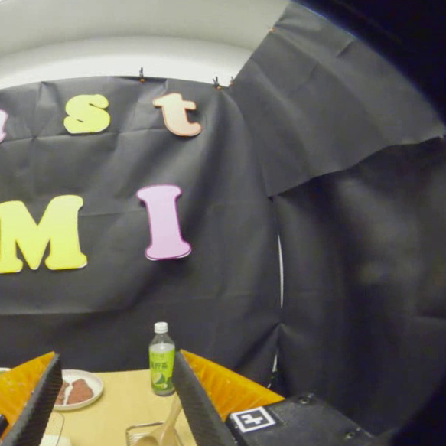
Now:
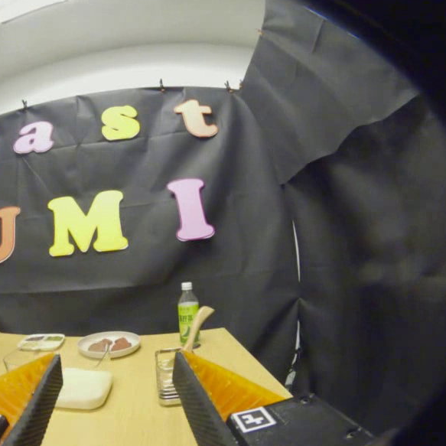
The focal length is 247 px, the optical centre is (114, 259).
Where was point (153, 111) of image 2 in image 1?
[127, 102]
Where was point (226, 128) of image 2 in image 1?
[210, 128]
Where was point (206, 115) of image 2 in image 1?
[189, 112]
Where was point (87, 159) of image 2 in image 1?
[43, 156]
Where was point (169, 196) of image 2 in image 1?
[138, 205]
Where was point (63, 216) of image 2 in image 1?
[11, 225]
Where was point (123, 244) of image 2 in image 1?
[81, 261]
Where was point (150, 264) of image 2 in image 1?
[113, 286]
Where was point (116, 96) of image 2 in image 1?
[87, 84]
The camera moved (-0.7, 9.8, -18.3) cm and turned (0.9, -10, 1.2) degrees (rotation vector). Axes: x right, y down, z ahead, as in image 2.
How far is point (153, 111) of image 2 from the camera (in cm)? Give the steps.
Same point in image 1: (127, 102)
Lens distortion: too large to triangulate
Estimated depth ≈ 111.9 cm
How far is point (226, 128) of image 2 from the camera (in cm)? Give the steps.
Same point in image 1: (210, 128)
Lens distortion: too large to triangulate
Estimated depth ≈ 100.5 cm
